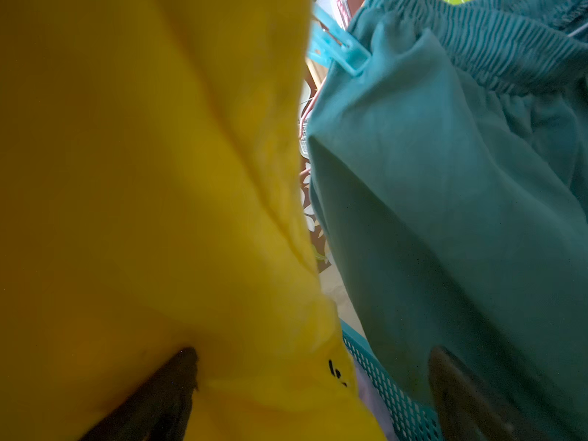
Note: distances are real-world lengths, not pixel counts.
<question>Now find how far point (584, 277) is from point (483, 261).</question>
<answer>36 mm</answer>
<question>How far away does point (584, 277) sit from the point where this was shot?</question>
<answer>95 mm</answer>
<question>How far back from the lens is point (183, 335)?</question>
<answer>90 mm</answer>
<question>Does the camera see point (415, 231) from a shorter distance than point (484, 394)? (yes/no)</question>
<answer>No</answer>
<question>Give me the direct distance from point (183, 335) to point (415, 231).</question>
<answer>107 mm</answer>
<question>Say the depth of point (481, 159).</question>
<answer>94 mm</answer>
<question>Are the camera and point (444, 209) separated by more than 50 mm? (yes/no)</question>
<answer>Yes</answer>
<question>What's the range from the camera to point (483, 261)?</question>
<answer>110 mm</answer>
